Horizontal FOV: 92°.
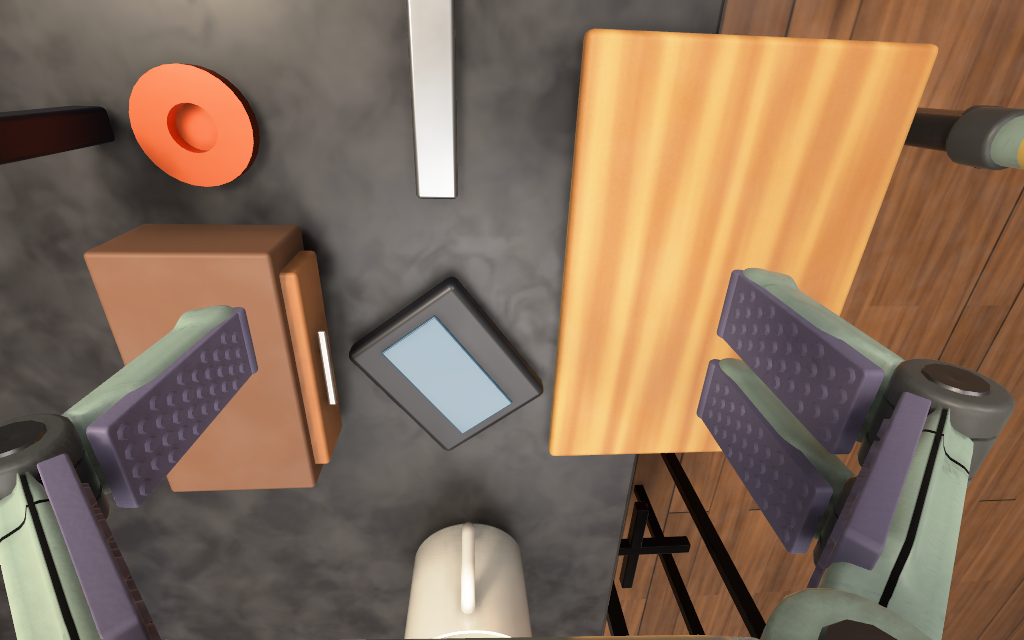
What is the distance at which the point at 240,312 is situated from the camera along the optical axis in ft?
0.395

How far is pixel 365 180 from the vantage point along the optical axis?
322mm

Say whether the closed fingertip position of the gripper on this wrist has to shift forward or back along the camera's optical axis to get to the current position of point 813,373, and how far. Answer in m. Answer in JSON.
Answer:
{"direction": "back", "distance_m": 0.038}

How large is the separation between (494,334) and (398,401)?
92mm

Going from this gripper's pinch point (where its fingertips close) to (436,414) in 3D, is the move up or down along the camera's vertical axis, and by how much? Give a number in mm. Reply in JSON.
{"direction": "down", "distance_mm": 68}

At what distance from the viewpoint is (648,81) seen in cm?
29.5

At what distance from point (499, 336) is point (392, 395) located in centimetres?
9.4

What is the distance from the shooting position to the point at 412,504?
0.455 meters

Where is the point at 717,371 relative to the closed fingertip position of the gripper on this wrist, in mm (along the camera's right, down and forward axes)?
(61, 8, 0)

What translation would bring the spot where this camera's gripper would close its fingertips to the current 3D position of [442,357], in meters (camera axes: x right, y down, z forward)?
(-0.044, 0.022, 0.230)

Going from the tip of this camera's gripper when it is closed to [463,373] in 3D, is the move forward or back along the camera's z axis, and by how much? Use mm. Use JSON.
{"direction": "forward", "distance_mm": 238}

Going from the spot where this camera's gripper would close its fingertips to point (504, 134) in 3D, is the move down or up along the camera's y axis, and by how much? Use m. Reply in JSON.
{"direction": "up", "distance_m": 0.124}

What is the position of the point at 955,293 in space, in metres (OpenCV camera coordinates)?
(1.192, -0.071, 1.327)

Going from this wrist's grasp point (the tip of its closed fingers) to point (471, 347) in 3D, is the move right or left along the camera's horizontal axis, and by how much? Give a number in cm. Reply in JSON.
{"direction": "left", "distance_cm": 2.3}

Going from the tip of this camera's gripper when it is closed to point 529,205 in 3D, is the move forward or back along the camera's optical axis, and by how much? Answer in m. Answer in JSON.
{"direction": "forward", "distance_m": 0.207}

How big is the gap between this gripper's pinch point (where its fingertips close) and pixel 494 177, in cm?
22.1

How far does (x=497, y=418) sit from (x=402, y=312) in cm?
11.4

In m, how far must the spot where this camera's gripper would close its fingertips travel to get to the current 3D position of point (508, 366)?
0.243

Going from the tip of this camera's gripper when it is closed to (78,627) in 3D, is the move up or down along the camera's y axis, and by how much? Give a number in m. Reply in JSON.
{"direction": "down", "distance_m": 0.027}

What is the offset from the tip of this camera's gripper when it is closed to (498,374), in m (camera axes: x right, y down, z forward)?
(-0.004, 0.036, 0.244)
